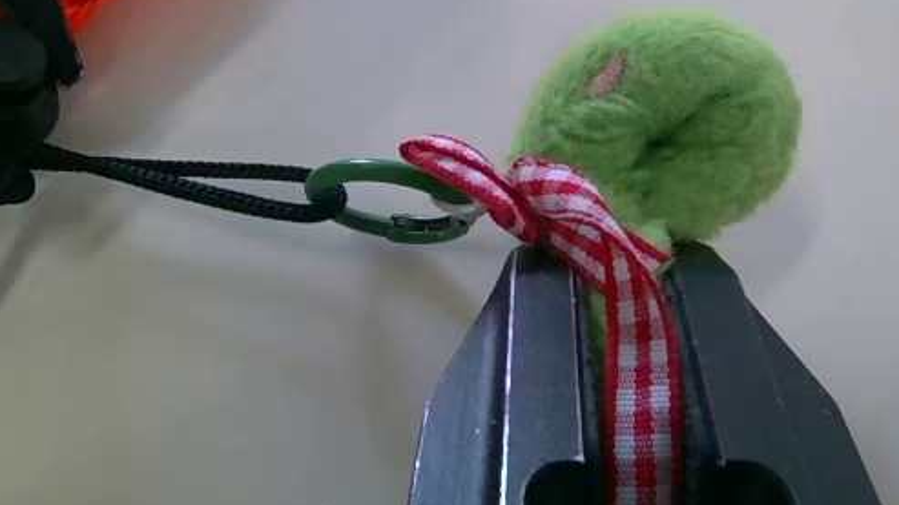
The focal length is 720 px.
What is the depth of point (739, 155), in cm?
8.9
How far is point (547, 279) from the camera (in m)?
0.075
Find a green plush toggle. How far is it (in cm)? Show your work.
Pixel: (670, 121)
Edge pixels: (559, 58), (782, 182)
Size in pixels = √((782 − 559)² + (182 − 58)²) = 255 px
True size ≈ 3.3 cm
Depth = focal length × true size / size in pixels = 720 × 3.3 / 255 = 9.3 cm
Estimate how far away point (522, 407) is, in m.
0.060
